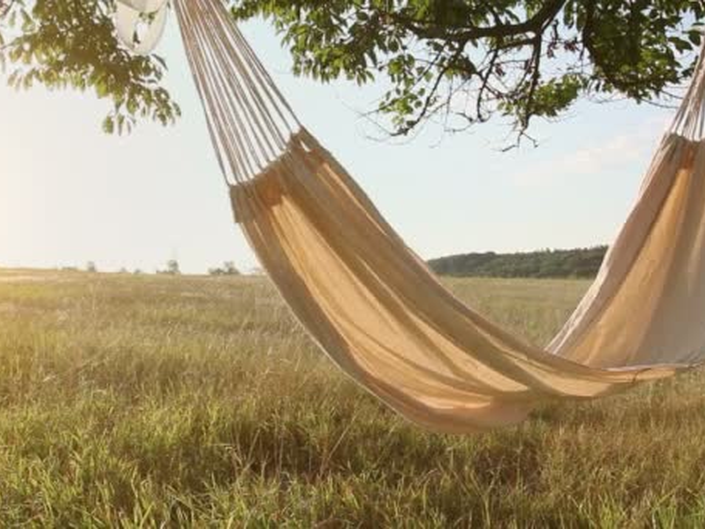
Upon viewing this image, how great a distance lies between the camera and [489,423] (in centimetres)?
207

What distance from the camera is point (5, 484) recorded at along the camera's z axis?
6.84ft

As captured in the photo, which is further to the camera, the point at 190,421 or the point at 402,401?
the point at 190,421

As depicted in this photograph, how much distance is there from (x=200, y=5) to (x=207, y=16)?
1.5 inches

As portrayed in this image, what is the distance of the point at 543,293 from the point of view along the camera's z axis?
42.6 ft

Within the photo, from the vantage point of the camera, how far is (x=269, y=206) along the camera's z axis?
1.95 metres

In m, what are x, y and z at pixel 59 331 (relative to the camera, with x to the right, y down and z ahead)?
(-1.60, 0.37, 4.48)

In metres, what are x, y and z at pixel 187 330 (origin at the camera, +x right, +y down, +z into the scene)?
(-1.14, 0.45, 5.71)

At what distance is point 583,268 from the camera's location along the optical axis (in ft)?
74.3

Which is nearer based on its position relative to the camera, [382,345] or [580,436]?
[382,345]

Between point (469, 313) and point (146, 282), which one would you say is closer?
point (469, 313)

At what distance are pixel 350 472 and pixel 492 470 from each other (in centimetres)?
40

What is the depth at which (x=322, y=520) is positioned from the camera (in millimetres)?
1897

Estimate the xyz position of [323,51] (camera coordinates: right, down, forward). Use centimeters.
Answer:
(-18, -132, 516)

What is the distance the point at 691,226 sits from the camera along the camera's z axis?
96.0 inches

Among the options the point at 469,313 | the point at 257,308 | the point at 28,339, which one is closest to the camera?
the point at 469,313

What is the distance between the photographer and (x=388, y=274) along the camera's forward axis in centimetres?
192

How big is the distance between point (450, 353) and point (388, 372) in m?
0.16

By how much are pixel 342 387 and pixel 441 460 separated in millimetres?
876

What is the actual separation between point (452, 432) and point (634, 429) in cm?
117

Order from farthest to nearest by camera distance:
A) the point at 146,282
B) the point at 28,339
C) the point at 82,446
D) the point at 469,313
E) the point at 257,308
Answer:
the point at 146,282 > the point at 257,308 > the point at 28,339 > the point at 82,446 > the point at 469,313

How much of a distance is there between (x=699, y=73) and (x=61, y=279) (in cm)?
1202

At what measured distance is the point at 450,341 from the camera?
6.31 feet
